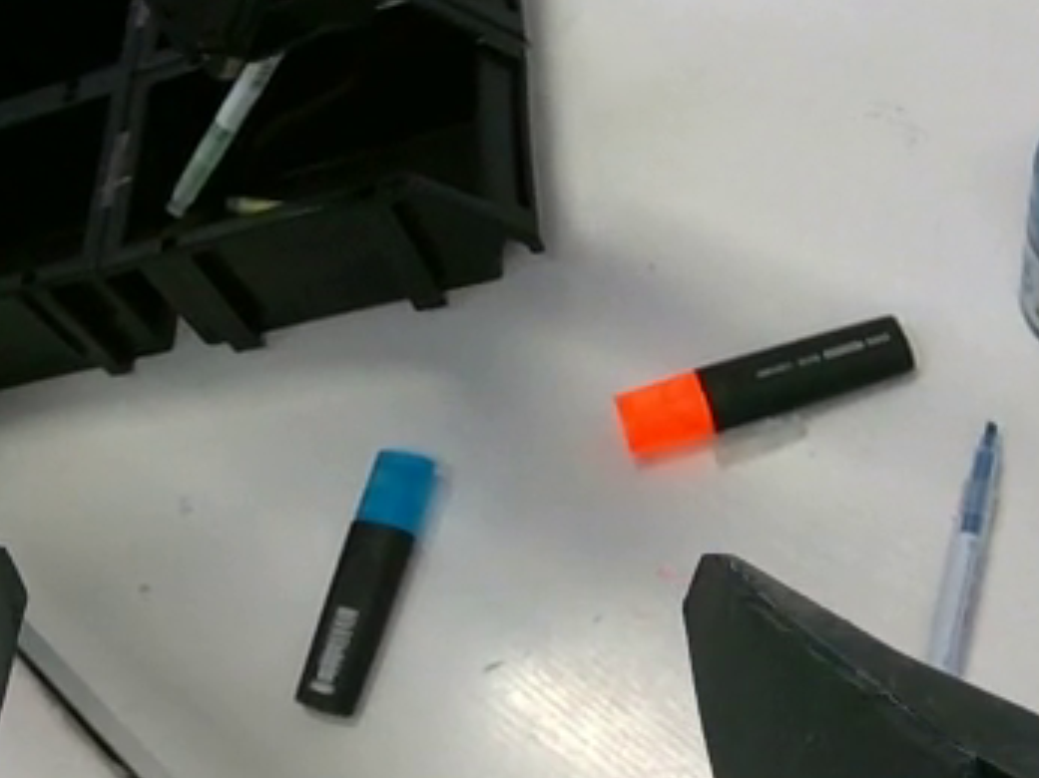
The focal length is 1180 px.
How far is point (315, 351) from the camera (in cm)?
52.8
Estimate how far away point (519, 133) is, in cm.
50.1
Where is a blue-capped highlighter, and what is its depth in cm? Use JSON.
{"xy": [387, 522], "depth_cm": 45.1}
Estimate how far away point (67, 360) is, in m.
0.57
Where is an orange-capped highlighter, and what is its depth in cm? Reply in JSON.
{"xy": [720, 396], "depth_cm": 42.3}
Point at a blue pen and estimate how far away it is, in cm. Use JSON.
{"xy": [980, 492], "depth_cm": 38.3}
